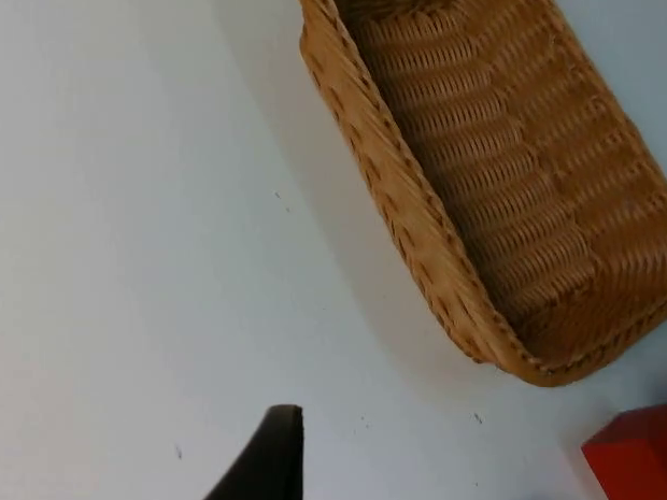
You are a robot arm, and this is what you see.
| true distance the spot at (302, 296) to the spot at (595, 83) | 10.0 in |
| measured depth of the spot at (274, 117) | 16.6 in |
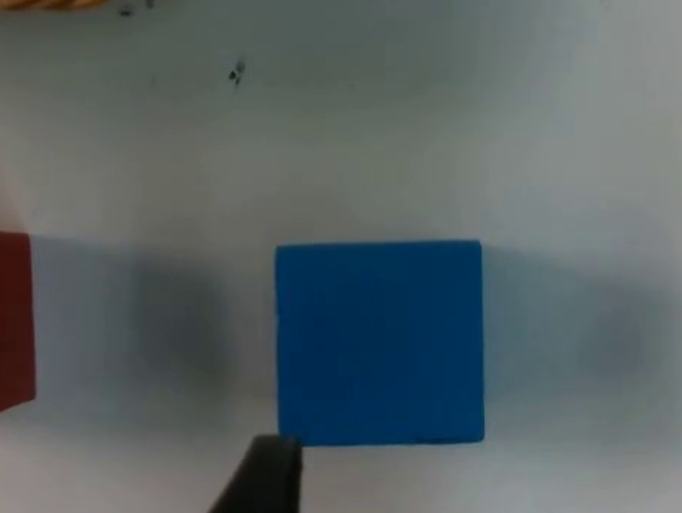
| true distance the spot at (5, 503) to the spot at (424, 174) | 6.2 in |
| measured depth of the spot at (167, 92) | 10.6 in |
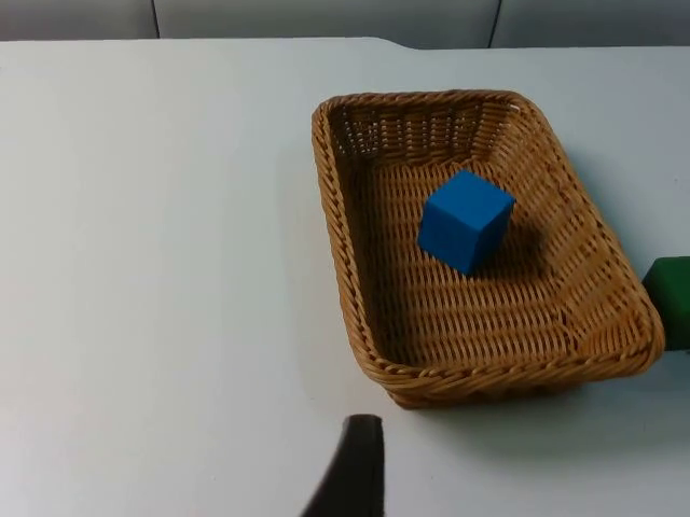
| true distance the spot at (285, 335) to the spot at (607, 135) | 15.7 in |
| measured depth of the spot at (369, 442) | 4.0 in |
